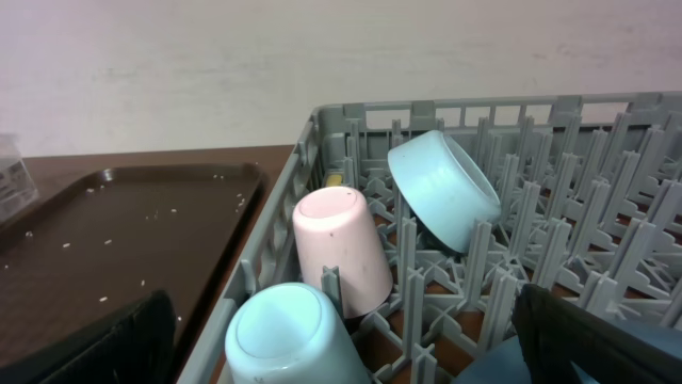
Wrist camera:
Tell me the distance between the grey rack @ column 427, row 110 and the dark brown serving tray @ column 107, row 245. About 17.2in.
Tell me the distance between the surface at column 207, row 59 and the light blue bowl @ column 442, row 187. About 18.2in.
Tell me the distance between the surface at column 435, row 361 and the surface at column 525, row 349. About 3.2in.
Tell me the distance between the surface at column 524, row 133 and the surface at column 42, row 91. About 31.2in.
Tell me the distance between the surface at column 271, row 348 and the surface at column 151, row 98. About 22.7in.
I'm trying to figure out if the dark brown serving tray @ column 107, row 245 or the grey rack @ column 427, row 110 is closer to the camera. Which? The dark brown serving tray is closer.
